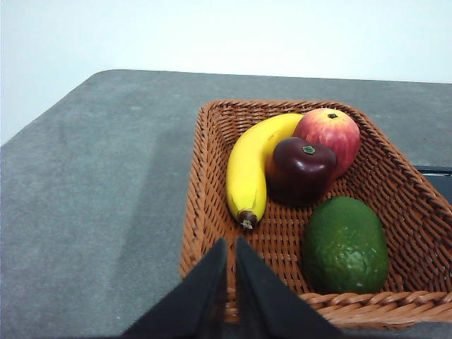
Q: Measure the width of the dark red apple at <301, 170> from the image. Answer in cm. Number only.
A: 5.7
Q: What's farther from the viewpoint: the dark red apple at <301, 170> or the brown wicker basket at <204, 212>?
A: dark red apple
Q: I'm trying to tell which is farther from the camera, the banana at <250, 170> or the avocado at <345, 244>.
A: banana
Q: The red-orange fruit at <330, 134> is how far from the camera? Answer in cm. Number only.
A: 31.0
